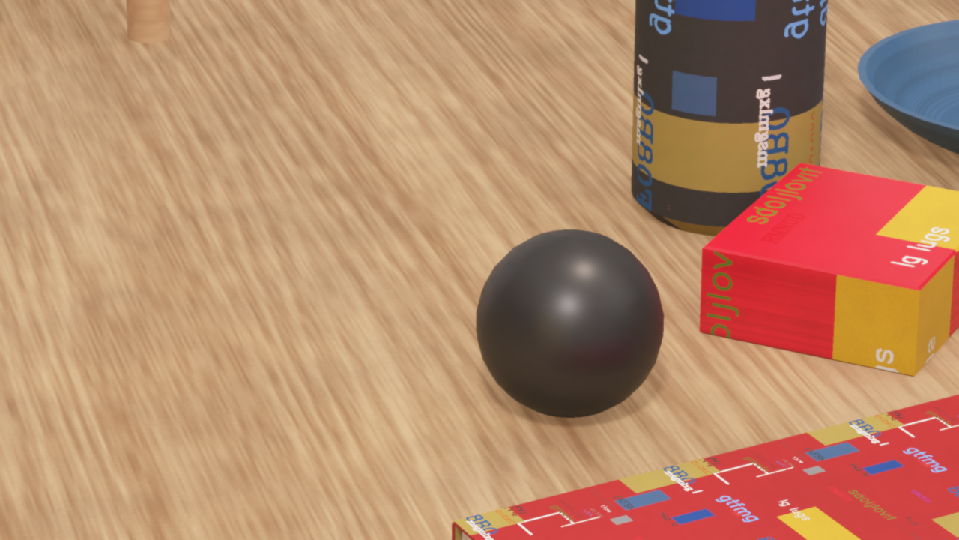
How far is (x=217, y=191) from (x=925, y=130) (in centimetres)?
25.3

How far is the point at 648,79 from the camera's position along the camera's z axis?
1096mm

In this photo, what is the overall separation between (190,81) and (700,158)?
24.7 cm

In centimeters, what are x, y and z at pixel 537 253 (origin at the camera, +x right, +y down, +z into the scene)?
(1.7, -0.5, 95.5)

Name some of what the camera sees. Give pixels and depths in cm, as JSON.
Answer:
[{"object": "box", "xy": [838, 270], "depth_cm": 100.3}]

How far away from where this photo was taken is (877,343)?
3.295ft

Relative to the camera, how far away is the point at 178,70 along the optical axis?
1.26 metres

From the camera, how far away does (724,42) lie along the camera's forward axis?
1.07 metres

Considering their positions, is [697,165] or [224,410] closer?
[224,410]

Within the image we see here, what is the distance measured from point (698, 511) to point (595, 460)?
57 mm

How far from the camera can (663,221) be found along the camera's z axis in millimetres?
1114

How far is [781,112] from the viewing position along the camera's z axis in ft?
3.57

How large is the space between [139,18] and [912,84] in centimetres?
30.9

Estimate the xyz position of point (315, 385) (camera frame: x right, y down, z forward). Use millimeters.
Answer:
(-51, 36, 996)

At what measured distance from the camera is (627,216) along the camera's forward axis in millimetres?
1124

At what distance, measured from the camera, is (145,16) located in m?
1.28

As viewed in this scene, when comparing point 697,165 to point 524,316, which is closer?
point 524,316
